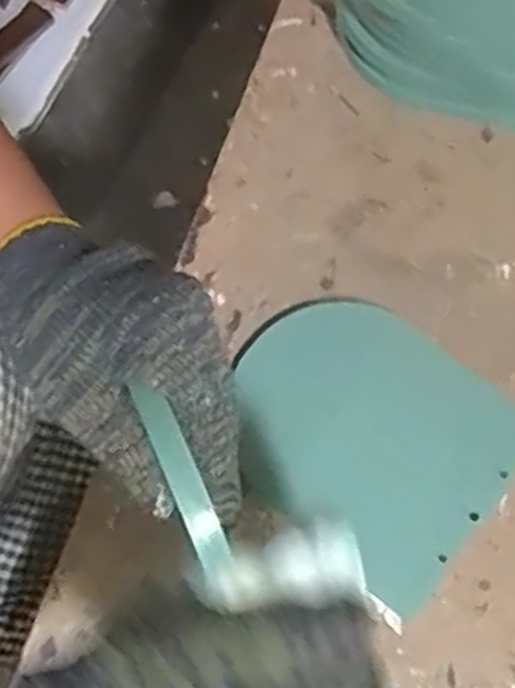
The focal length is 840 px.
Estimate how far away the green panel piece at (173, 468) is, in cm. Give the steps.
Edge pixels: (143, 384), (220, 567)
Actual span ≈ 7.7 cm
Span in the image = sqrt((220 - 143)^2 + (567 - 384)^2) = 199 px
Depth = focal length * actual span / span in the image = 840 * 7.7 / 199 = 32.5 cm
